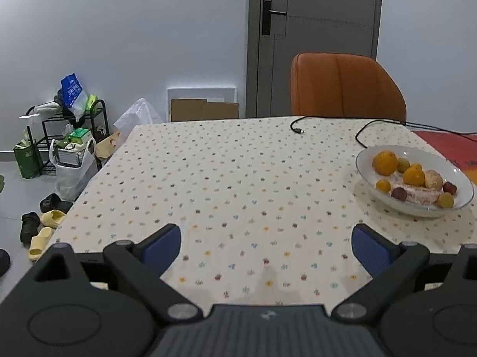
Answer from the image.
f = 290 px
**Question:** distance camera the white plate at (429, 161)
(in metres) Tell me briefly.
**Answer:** Close to 0.480 meters.

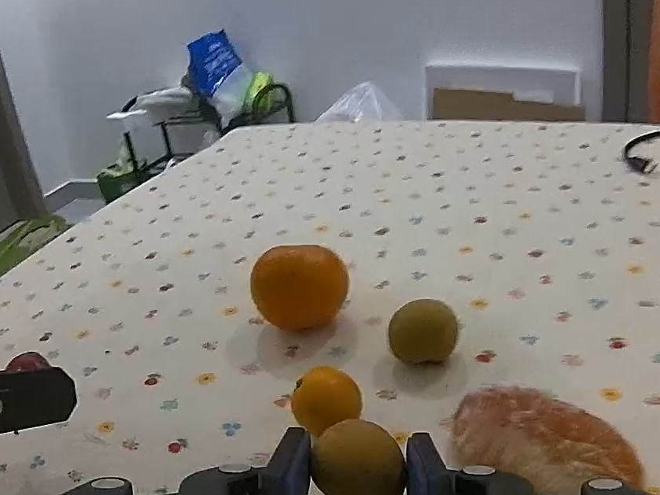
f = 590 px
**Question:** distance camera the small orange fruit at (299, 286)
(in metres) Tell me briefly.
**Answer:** Close to 0.247 meters.

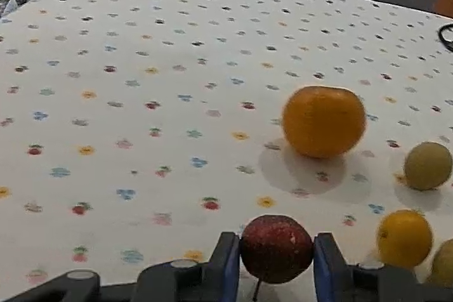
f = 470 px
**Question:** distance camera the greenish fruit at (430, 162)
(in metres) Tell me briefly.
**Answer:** Close to 0.240 meters.

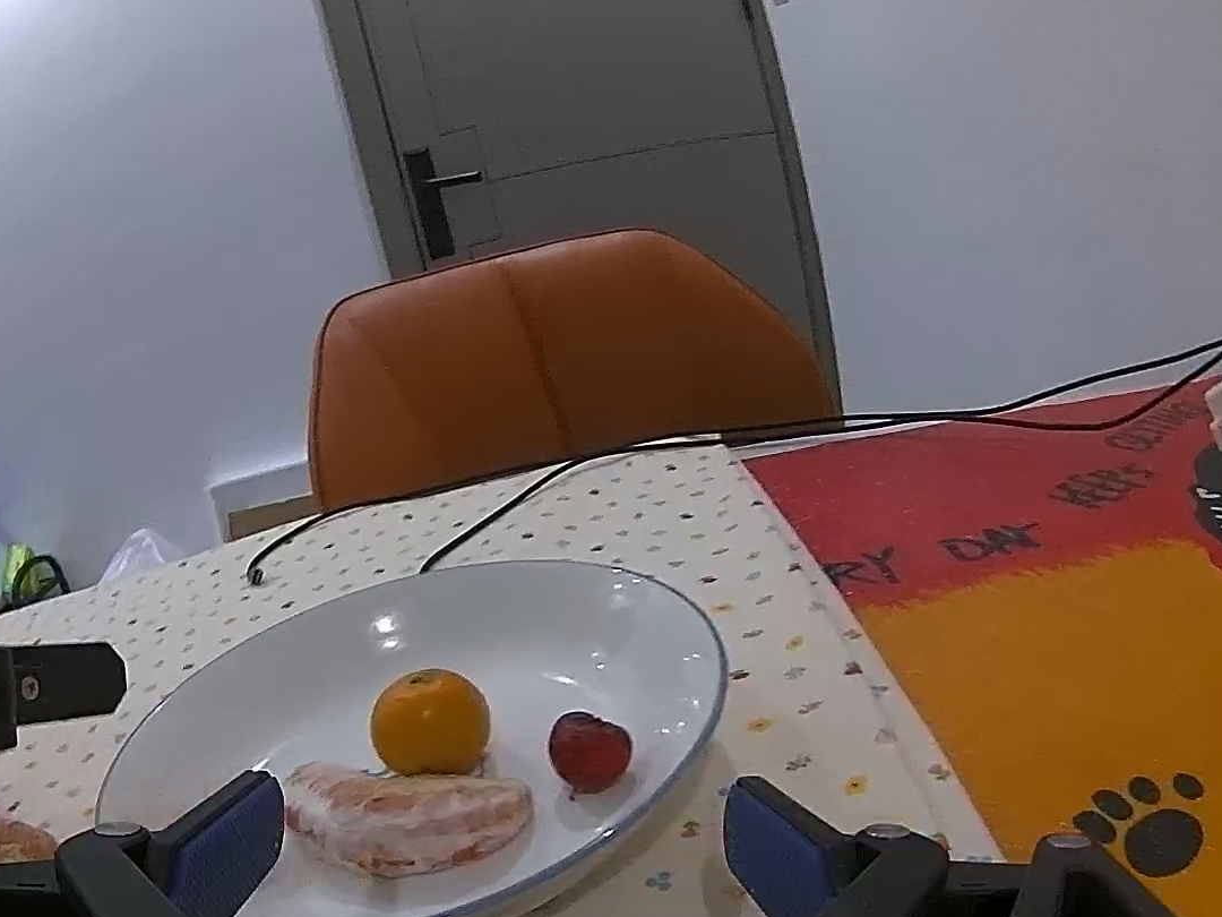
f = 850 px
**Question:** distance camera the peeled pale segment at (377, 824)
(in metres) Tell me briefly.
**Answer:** Close to 0.234 meters.

